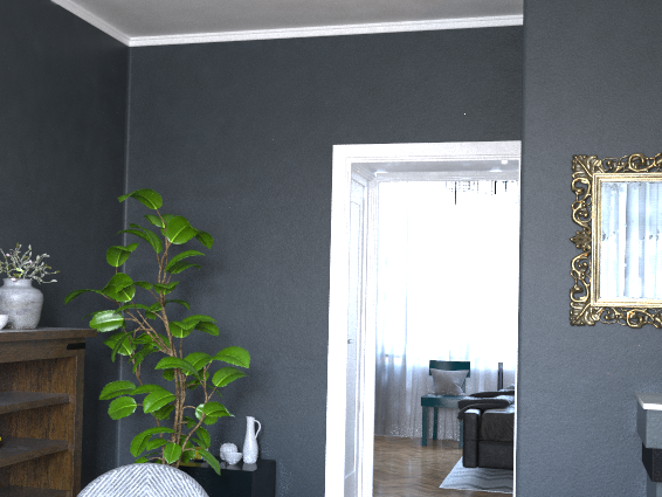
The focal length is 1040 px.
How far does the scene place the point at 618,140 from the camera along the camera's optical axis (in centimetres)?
480

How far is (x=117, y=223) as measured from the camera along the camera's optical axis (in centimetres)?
645

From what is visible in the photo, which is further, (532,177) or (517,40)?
(517,40)

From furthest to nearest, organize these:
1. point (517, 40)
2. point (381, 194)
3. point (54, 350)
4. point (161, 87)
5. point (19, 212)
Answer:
point (381, 194) > point (161, 87) > point (517, 40) > point (19, 212) > point (54, 350)

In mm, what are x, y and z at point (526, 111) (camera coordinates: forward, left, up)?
(4901, -899, 631)

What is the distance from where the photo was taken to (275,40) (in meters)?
6.39

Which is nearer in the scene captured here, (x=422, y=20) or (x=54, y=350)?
(x=54, y=350)

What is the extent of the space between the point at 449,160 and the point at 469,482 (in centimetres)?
297

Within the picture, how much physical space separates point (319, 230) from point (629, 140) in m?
2.06

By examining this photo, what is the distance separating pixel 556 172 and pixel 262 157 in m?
2.10

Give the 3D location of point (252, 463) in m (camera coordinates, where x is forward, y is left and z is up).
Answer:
(5.98, 0.46, -1.25)

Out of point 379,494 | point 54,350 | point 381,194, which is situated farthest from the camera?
point 381,194

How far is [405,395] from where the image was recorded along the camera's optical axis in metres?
10.6

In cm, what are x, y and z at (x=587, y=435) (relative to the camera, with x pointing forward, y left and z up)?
(476, -114, -84)

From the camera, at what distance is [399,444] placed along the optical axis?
32.8 ft

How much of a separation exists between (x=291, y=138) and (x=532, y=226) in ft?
6.40

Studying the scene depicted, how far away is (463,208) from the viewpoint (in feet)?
34.9

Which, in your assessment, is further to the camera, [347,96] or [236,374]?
[347,96]

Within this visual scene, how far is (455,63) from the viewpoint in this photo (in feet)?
20.1

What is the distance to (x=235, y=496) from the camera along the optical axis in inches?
226

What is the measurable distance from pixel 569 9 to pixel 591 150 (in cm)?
66

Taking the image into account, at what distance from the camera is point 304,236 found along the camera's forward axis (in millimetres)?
6275

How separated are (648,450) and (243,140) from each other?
3.14 m
